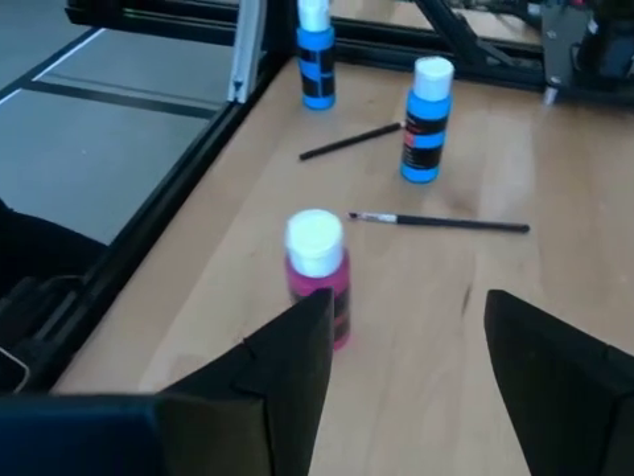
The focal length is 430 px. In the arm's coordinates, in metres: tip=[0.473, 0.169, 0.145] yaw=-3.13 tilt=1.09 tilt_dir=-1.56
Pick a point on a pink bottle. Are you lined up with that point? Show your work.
Pink bottle: pixel (316, 251)
Where the gripper would land, going straight down: (390, 469)
Gap right in the image ≈ -0.037 m
Gap up in the image ≈ 0.067 m
Image right, in the arm's axes = (cos(yaw), sin(yaw)) = (cos(-3.13), sin(-3.13)) = (-1.000, -0.012)
Image up, in the arm's axes = (-sin(yaw), cos(yaw)) = (0.012, -1.000)
Move = gap right × image right + gap up × image up = -0.037 × (-1.000, -0.012) + 0.067 × (0.012, -1.000) = (0.038, -0.067) m
New position = tip + move = (0.473, 0.169) + (0.038, -0.067) = (0.511, 0.102) m
Distance to move = √(0.038² + (-0.067)²) = 0.077 m
Lined up (within 0.02 m)? 0.077 ≥ 0.02, so no
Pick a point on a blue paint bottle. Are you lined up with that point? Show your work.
Blue paint bottle: pixel (427, 103)
Where the gripper would land, going straight down: (390, 469)
Gap right in the image ≈ 0.028 m
Gap up in the image ≈ 0.222 m
Image right, in the arm's axes = (cos(yaw), sin(yaw)) = (cos(-3.13), sin(-3.13)) = (-1.000, -0.012)
Image up, in the arm's axes = (-sin(yaw), cos(yaw)) = (0.012, -1.000)
Move = gap right × image right + gap up × image up = 0.028 × (-1.000, -0.012) + 0.222 × (0.012, -1.000) = (-0.025, -0.222) m
New position = tip + move = (0.473, 0.169) + (-0.025, -0.222) = (0.448, -0.053) m
Distance to move = √((-0.025)² + (-0.222)²) = 0.223 m
Lined up (within 0.02 m)? 0.223 ≥ 0.02, so no
